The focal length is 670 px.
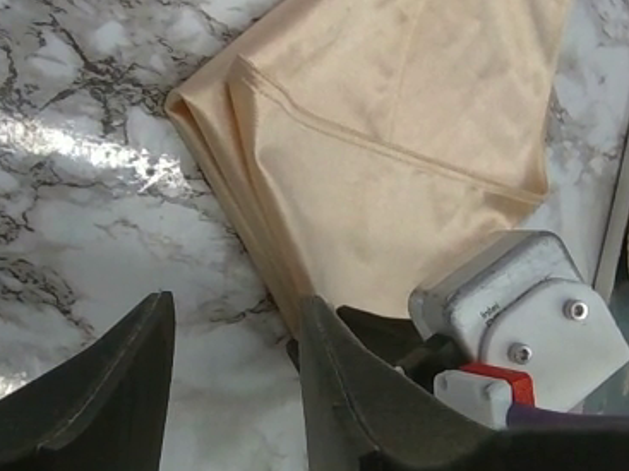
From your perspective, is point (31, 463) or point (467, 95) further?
point (467, 95)

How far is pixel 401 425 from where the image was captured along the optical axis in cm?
7.8

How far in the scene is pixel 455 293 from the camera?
180 millimetres

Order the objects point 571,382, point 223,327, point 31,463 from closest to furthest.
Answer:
point 31,463
point 571,382
point 223,327

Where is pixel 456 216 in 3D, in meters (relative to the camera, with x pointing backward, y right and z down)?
(-0.444, 0.092, -0.012)

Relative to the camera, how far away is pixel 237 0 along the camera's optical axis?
29.4 cm

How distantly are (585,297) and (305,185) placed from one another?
6.99 inches

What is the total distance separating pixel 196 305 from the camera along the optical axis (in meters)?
0.305

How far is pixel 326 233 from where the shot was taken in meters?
0.356

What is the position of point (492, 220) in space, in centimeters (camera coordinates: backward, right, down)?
(-47.8, 12.3, -1.1)

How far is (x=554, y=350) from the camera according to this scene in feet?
0.595

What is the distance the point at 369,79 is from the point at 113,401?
297mm

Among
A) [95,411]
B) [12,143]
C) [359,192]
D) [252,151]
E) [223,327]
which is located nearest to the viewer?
[95,411]

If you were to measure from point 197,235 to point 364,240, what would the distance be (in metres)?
0.114

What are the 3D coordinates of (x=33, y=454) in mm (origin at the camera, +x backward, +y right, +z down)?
(-62, -27, 21)

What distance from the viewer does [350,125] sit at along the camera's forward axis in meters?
0.355

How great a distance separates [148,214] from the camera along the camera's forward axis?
0.915 ft

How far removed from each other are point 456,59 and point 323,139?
5.04 inches

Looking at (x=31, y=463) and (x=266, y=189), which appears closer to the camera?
(x=31, y=463)

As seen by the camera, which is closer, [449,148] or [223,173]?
[223,173]

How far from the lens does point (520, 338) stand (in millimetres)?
179

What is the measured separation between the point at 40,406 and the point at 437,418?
49 mm

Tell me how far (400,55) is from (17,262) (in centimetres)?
23.2
